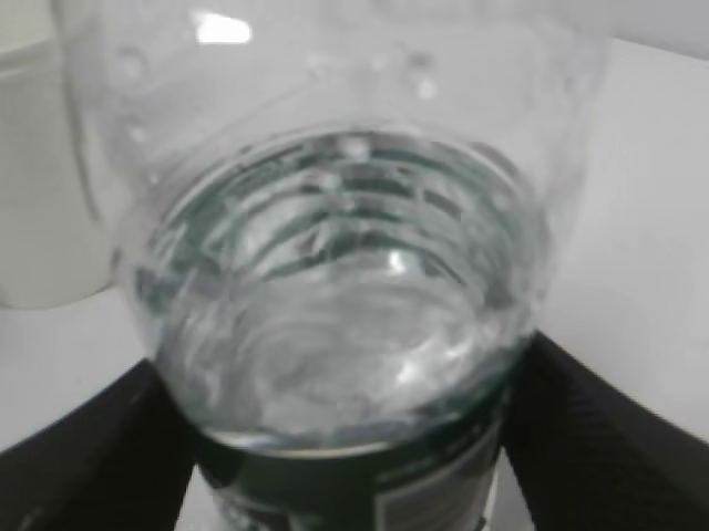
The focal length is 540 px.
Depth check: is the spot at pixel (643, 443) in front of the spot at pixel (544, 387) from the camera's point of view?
Yes

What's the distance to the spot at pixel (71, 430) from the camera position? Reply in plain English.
Its depth is about 7.9 centimeters.

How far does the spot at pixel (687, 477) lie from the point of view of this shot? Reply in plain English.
About 6.5 centimeters from the camera.

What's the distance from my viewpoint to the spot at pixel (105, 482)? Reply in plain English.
About 7.5 centimeters.

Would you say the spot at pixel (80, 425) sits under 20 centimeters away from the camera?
Yes

